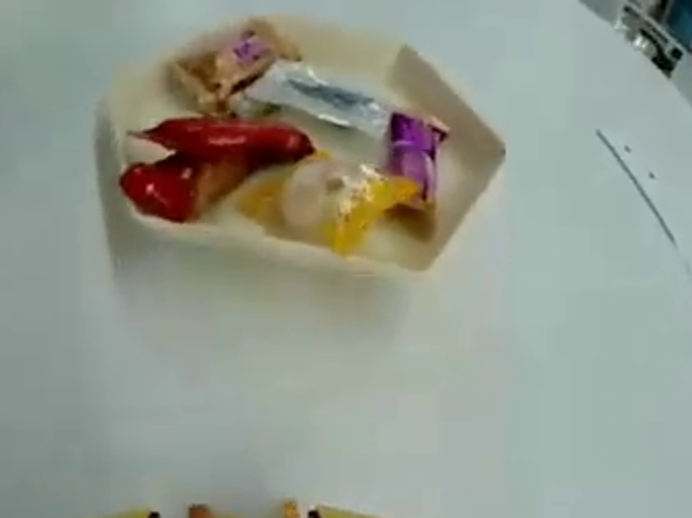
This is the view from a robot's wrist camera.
### Between the surface at <377, 498> and the surface at <488, 330>, what's closest to the camera?
The surface at <377, 498>.

### So how far is the surface at <156, 46> from the surface at <488, 330>?
Roughly 305 mm.

### distance the surface at <377, 498> and the surface at <463, 263>
Roughly 124 mm.

### From the camera's point of view, how much farther is the surface at <156, 46> than the surface at <463, 263>?
Roughly 70 mm.

### Range to the surface at <62, 461>?
Roughly 123 mm.

